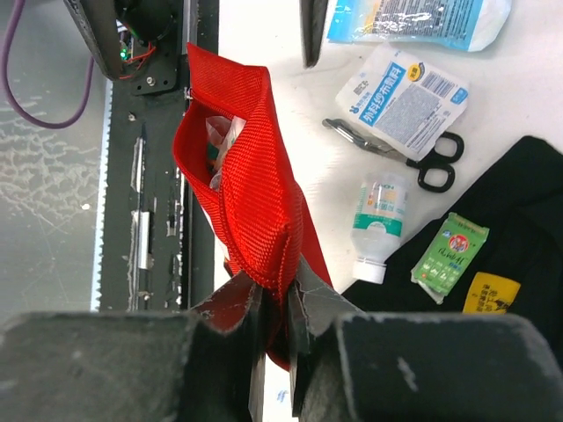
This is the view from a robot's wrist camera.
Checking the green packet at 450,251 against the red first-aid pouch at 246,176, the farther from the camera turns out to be the green packet.
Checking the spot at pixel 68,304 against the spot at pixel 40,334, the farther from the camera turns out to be the spot at pixel 68,304.
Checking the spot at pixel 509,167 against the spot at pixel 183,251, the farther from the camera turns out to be the spot at pixel 183,251.
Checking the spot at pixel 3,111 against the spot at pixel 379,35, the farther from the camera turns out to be the spot at pixel 3,111.
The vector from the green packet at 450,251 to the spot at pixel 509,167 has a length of four inches.
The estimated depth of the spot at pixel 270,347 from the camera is four inches.
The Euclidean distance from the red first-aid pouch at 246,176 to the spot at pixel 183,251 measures thirteen inches.
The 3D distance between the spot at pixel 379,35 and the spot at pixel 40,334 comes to sixteen inches.
